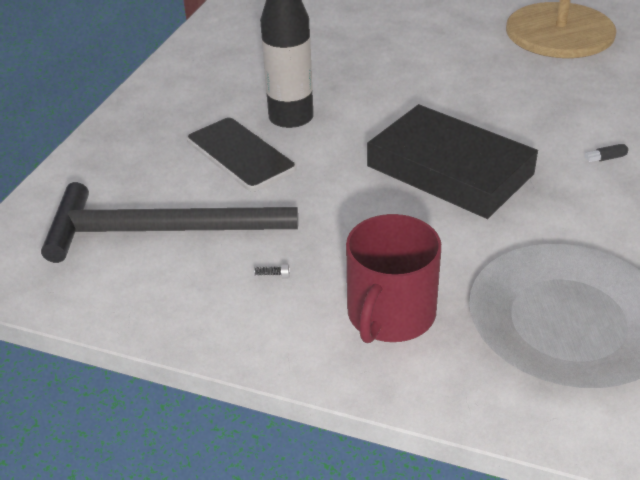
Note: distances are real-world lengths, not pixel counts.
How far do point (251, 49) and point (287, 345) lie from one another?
597 mm

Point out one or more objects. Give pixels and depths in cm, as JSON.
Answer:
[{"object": "box", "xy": [452, 160], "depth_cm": 98.1}, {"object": "bolt", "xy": [273, 271], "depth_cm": 88.9}]

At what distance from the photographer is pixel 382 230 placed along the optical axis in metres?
0.840

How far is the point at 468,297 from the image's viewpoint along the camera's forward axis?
0.863m

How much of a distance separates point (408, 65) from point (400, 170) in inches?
10.88

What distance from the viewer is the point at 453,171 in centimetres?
96.5

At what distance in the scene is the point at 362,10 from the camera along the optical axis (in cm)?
135.8

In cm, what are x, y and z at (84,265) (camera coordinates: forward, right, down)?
(92.0, -25.4, 2.7)

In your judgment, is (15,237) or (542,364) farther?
(15,237)

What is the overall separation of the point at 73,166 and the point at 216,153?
17.9 centimetres

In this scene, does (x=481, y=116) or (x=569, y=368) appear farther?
(x=481, y=116)

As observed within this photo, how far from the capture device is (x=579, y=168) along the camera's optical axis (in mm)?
1021

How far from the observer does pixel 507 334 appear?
81.0cm

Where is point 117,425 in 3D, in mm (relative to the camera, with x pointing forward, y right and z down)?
(1850, -439, 402)

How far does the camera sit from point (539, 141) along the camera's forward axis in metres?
1.067

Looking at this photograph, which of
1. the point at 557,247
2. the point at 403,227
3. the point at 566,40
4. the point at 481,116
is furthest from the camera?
the point at 566,40

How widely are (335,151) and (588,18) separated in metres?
0.493

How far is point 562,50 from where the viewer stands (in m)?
1.213
